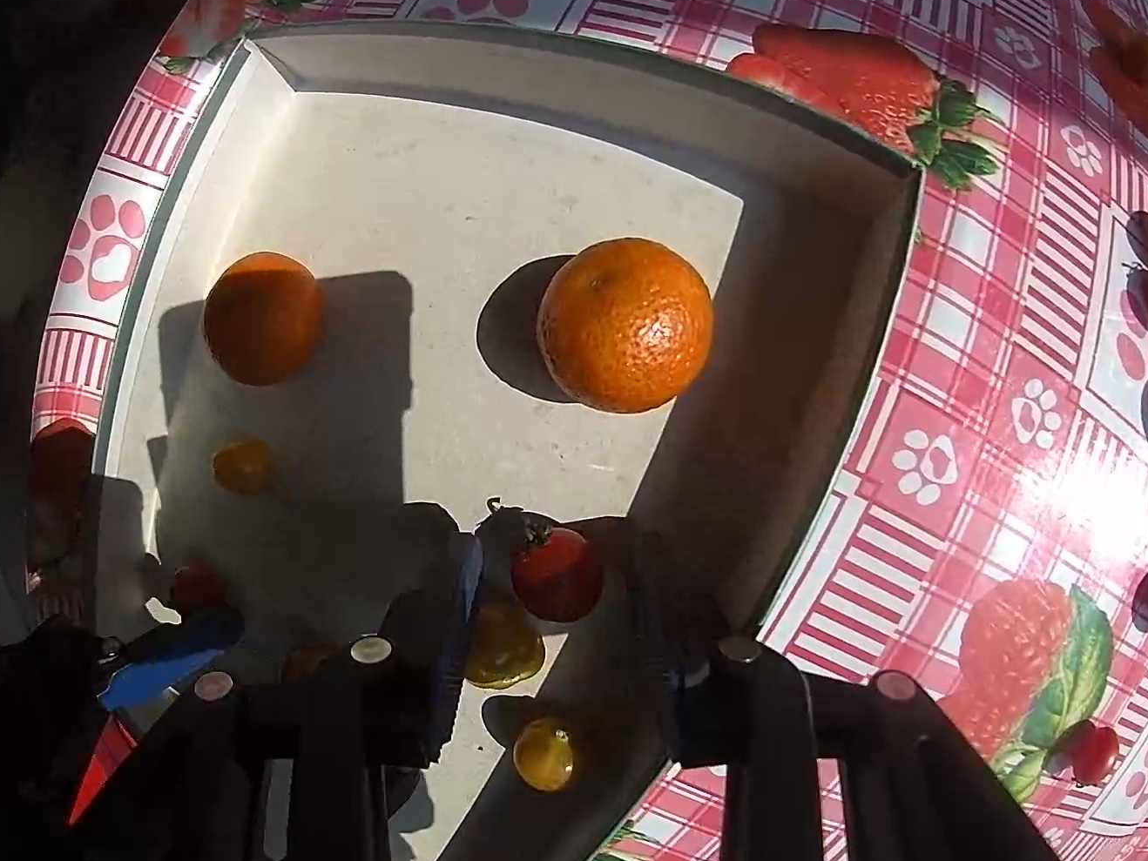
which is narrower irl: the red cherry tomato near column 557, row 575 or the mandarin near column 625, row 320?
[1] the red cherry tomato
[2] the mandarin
1
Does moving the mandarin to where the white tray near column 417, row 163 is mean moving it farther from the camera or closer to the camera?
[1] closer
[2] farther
2
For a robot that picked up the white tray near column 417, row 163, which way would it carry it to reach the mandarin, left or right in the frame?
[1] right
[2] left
1
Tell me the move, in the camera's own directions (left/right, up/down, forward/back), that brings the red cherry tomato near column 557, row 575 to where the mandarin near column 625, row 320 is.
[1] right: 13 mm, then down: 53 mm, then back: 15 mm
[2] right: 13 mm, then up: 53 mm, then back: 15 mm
2
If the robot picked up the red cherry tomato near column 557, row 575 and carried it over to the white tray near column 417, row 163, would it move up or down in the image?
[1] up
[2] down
1
